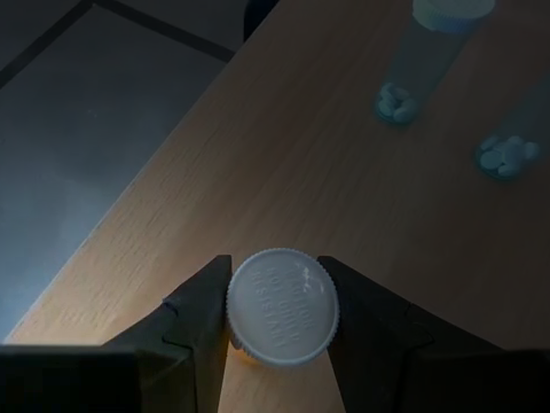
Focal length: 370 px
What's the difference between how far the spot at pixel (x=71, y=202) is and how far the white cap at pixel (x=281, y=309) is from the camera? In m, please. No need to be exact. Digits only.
1.10
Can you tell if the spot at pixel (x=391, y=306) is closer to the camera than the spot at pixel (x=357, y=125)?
Yes
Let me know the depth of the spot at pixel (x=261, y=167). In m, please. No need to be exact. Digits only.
0.17
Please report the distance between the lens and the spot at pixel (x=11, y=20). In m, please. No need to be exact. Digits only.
1.51
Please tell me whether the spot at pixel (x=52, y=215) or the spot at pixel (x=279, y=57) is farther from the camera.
spot at pixel (x=52, y=215)
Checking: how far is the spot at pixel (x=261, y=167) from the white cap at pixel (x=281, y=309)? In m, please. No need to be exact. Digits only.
0.10
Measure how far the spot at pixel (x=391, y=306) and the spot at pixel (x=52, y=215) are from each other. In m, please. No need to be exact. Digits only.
1.32
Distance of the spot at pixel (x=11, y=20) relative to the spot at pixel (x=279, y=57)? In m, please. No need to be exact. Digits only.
1.89
